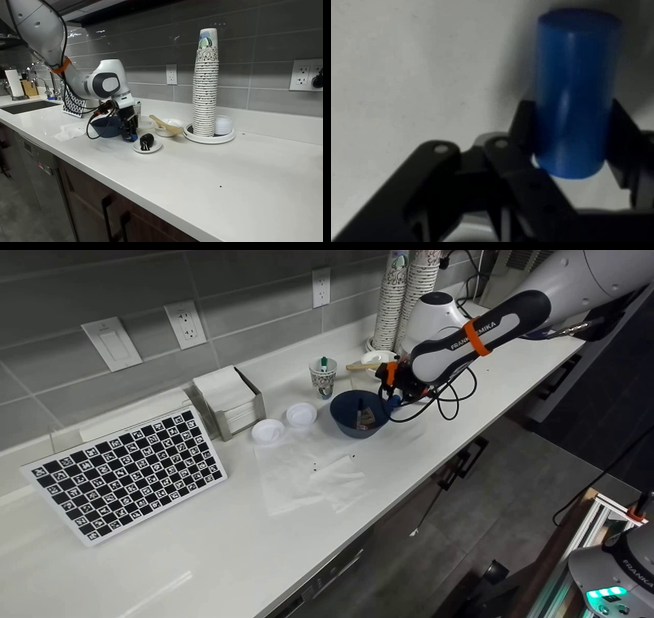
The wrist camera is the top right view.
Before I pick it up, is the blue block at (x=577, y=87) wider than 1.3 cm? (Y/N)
Y
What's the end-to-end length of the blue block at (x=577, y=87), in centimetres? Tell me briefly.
A ruler laid along the blue block at (x=577, y=87) would read about 6.5 cm.
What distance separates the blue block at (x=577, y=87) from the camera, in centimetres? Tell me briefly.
The camera sees the blue block at (x=577, y=87) at a depth of 13.7 cm.
